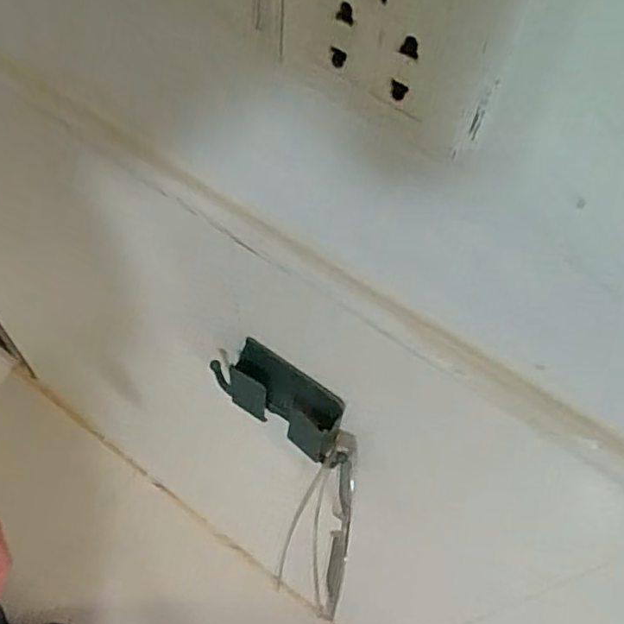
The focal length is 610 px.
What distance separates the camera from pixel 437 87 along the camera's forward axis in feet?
0.790

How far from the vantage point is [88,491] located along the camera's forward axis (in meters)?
1.140

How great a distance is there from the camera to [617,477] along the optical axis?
12.60 inches

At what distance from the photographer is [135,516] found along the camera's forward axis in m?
1.120

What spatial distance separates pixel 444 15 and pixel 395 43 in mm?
21

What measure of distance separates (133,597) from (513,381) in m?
0.948

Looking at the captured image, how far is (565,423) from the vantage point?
1.067 feet

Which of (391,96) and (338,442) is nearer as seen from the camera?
(391,96)

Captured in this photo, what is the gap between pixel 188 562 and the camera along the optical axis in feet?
3.542

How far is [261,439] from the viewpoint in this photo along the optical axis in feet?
2.068

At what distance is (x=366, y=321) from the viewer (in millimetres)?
365

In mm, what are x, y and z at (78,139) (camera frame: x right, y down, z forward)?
(-165, -119, 445)

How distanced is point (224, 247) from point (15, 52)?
0.187m

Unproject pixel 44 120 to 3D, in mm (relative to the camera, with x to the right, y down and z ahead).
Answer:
(-192, -134, 451)

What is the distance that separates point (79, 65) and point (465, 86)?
0.835ft

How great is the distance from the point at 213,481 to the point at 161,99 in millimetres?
914

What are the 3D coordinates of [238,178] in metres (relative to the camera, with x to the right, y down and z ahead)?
(-0.044, -0.076, 0.371)

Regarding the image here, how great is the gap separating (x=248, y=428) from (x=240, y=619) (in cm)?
58.1

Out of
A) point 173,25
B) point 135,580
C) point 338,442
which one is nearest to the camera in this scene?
point 173,25

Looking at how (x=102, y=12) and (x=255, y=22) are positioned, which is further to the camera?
(x=102, y=12)

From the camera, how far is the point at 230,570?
1.073 meters

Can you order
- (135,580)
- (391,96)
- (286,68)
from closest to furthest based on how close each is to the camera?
(391,96)
(286,68)
(135,580)

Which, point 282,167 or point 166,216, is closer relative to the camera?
point 282,167
